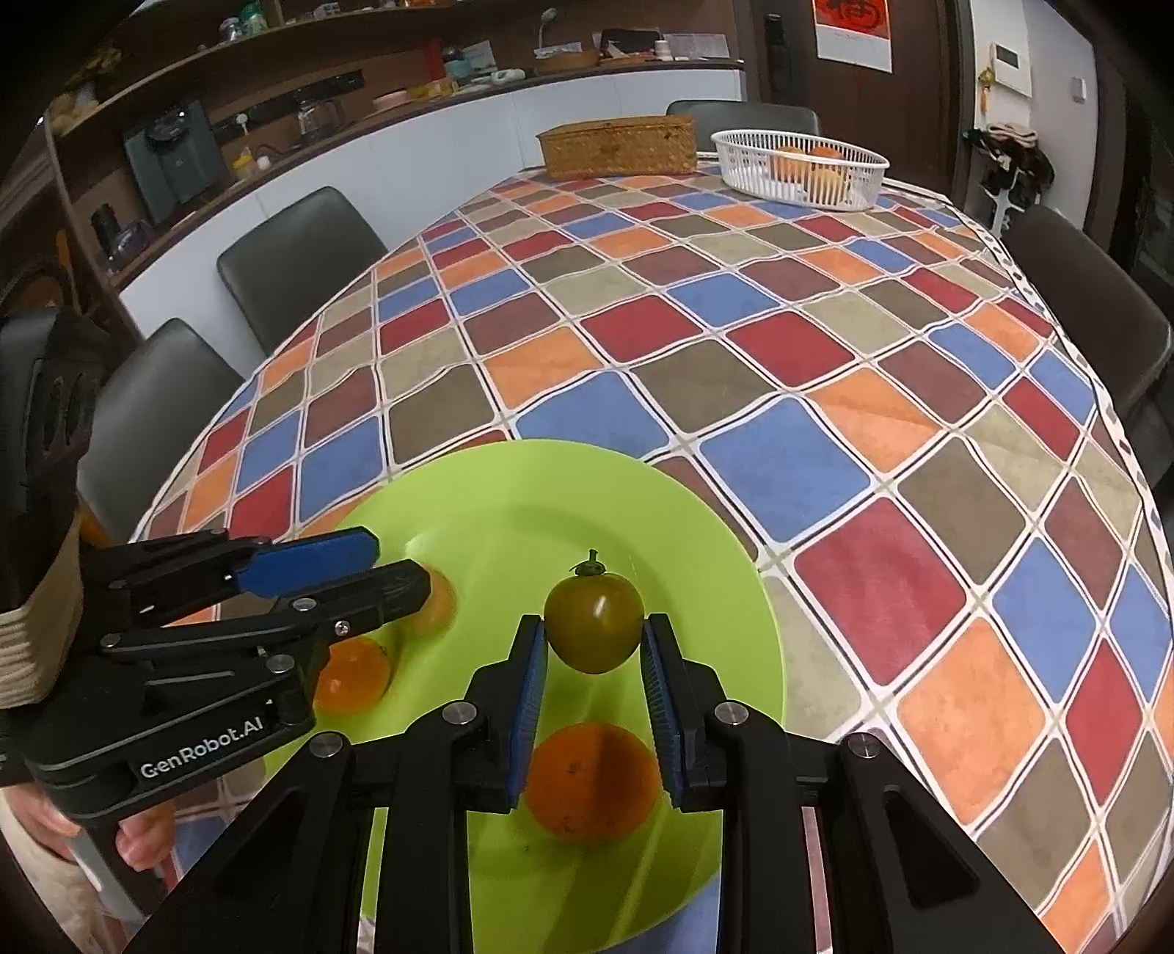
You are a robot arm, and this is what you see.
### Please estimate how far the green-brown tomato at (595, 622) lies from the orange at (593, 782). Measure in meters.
0.048 m

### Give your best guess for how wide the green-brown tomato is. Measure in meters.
0.027 m

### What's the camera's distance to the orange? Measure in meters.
0.110 m

